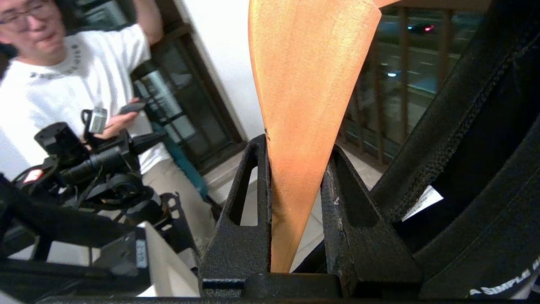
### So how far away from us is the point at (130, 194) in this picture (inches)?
22.5

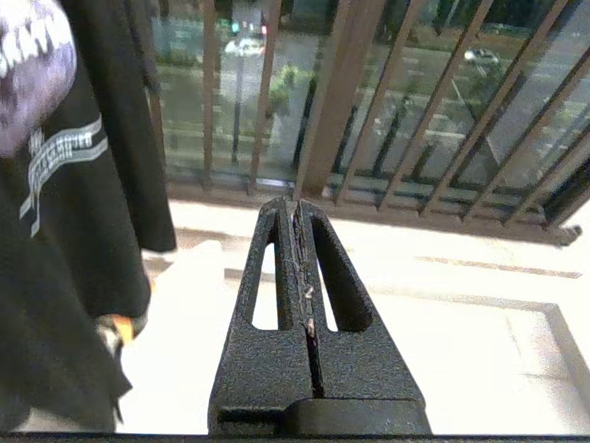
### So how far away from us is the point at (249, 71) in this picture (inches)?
34.2

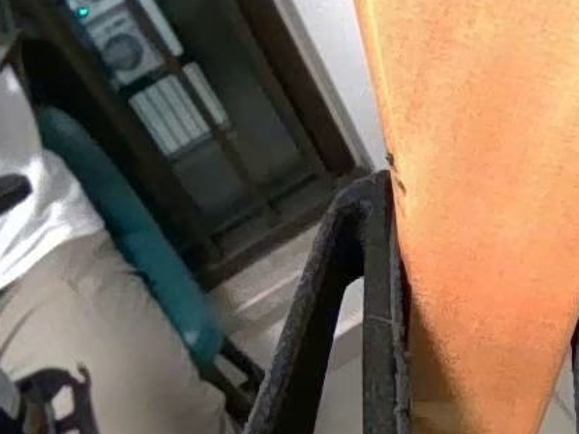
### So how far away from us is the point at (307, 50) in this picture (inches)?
58.8

